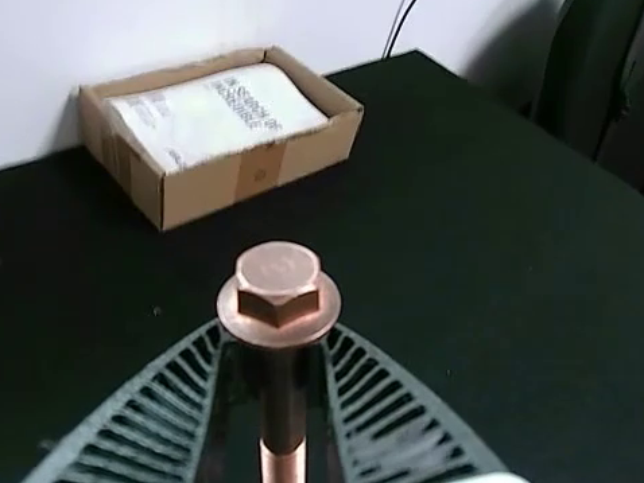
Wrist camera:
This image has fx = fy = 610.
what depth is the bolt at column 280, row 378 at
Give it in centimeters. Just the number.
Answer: 11.9
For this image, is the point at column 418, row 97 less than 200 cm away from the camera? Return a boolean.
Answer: True
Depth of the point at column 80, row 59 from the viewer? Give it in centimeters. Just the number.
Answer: 54.8
